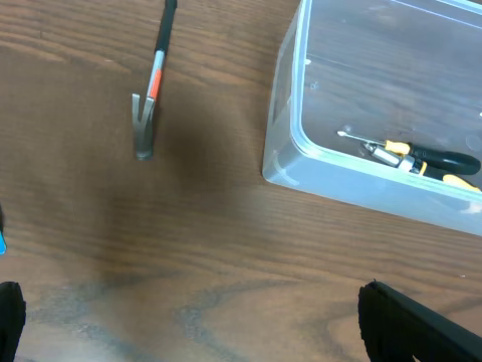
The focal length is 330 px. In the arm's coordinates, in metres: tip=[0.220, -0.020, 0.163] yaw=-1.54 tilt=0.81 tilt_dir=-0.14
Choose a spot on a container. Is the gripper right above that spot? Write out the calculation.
Container: at (400, 69)
Going straight down, the gripper lands at: (160, 297)
Gap right in the image: about 0.262 m
Gap up in the image: about 0.250 m
Image right, in the arm's axes = (cos(yaw), sin(yaw)) = (cos(-1.54), sin(-1.54)) = (0.031, -1.000)
Image up, in the arm's axes = (-sin(yaw), cos(yaw)) = (1.000, 0.031)
Move = gap right * image right + gap up * image up = 0.262 * (0.031, -1.000) + 0.250 * (1.000, 0.031) = (0.258, -0.254) m
New position = tip + move = (0.220, -0.020) + (0.258, -0.254) = (0.478, -0.274) m
Length of the move = sqrt(0.258^2 + (-0.254)^2) = 0.362 m
Lined up (within 0.02 m)? 0.362 >= 0.02, so no
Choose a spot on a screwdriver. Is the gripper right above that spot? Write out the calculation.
Screwdriver: at (460, 164)
Going straight down, the gripper lands at: (160, 297)
Gap right in the image: about 0.292 m
Gap up in the image: about 0.128 m
Image right, in the arm's axes = (cos(yaw), sin(yaw)) = (cos(-1.54), sin(-1.54)) = (0.031, -1.000)
Image up, in the arm's axes = (-sin(yaw), cos(yaw)) = (1.000, 0.031)
Move = gap right * image right + gap up * image up = 0.292 * (0.031, -1.000) + 0.128 * (1.000, 0.031) = (0.137, -0.288) m
New position = tip + move = (0.220, -0.020) + (0.137, -0.288) = (0.357, -0.308) m
Length of the move = sqrt(0.137^2 + (-0.288)^2) = 0.319 m
Lined up (within 0.02 m)? 0.319 >= 0.02, so no
